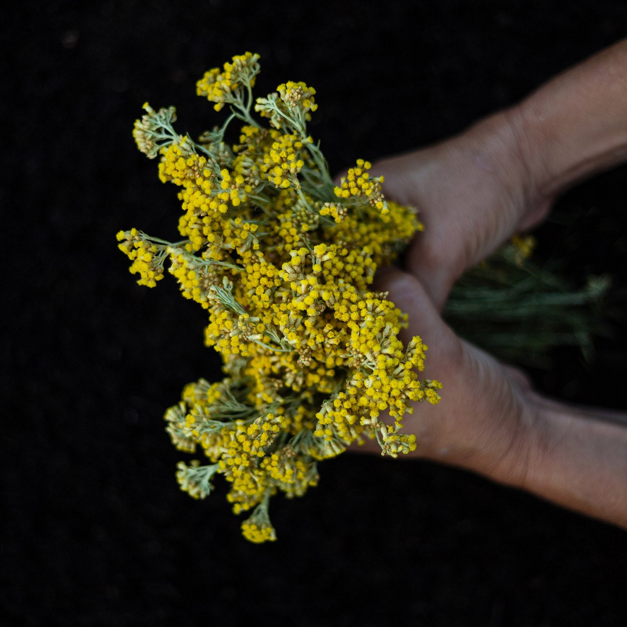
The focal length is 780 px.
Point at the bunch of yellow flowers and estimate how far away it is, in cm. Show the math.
Pixel: (279, 297)
Opposite edges: (241, 55), (275, 538)
Span in the image = √((275 - 241)² + (538 - 55)²) = 484 px
Real span ≈ 25.0 cm
Depth = focal length · real span / span in the image = 780 · 25.0 / 484 = 40.3 cm
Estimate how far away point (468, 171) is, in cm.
52.7
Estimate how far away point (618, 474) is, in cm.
53.0
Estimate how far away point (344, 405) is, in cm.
38.8
